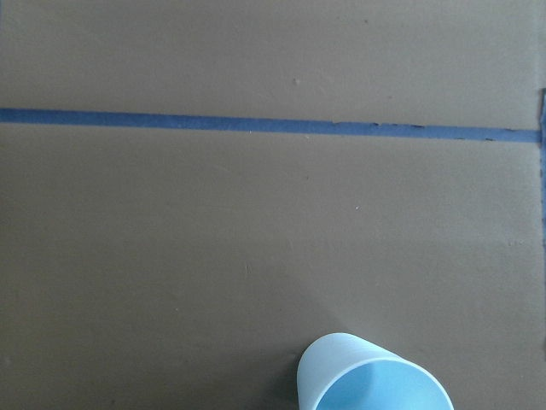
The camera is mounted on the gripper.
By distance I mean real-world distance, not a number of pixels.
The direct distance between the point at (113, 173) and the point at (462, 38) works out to 10.9 inches.
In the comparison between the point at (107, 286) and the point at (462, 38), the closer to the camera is the point at (107, 286).
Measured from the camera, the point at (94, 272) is 10.3 inches away.
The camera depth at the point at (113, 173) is 10.5 inches.
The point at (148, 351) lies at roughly 10.3 inches from the camera.
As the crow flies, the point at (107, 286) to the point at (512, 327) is 11.4 inches.
